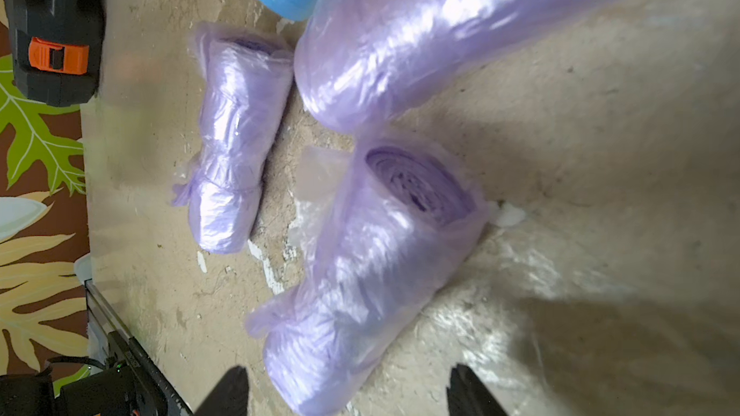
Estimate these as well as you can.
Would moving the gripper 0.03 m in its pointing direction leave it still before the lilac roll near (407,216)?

Nope

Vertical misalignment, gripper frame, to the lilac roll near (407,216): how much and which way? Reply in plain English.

Measured in the wrist cam image, the lilac roll near (407,216)'s vertical distance from the end effector's aim line is 0.041 m up.

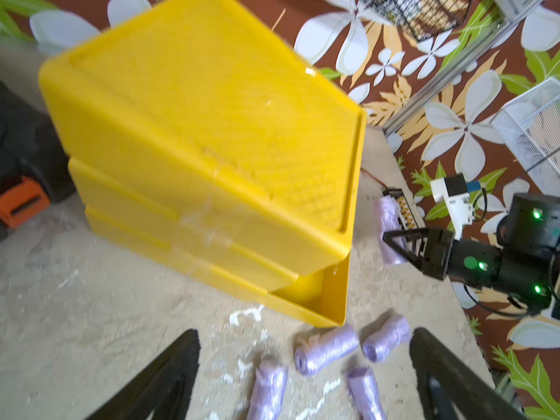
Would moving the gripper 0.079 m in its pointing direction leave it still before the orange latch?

Yep

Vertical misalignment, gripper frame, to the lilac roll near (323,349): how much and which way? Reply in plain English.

Measured in the wrist cam image, the lilac roll near (323,349)'s vertical distance from the end effector's aim line is 0.233 m down.

